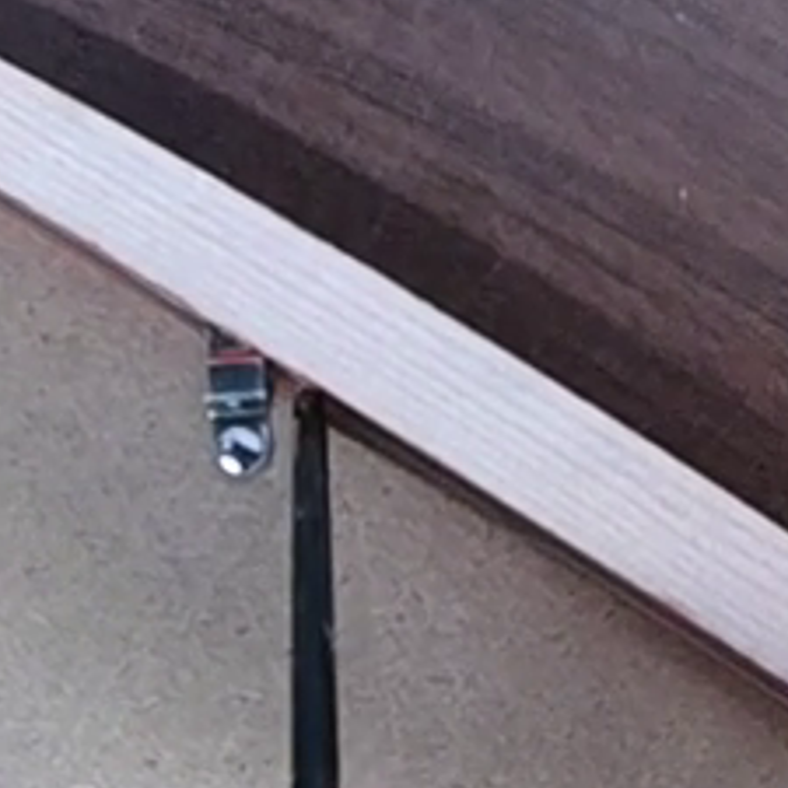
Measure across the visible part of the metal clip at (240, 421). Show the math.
Physical span ≈ 1.8 cm
Edges: (237, 340), (243, 476)
Span in the image = √((243 − 237)² + (476 − 340)²) = 136 px
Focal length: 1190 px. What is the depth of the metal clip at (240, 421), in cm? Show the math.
Distance = focal length × physical span / span in the image = 1190 × 1.8 / 136 = 15.8 cm
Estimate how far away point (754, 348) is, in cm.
15.9
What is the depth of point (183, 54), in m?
0.18
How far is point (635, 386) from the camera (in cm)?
16.0
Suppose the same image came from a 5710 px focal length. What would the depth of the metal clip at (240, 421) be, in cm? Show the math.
Distance = focal length × physical span / span in the image = 5710 × 1.8 / 136 = 75.6 cm
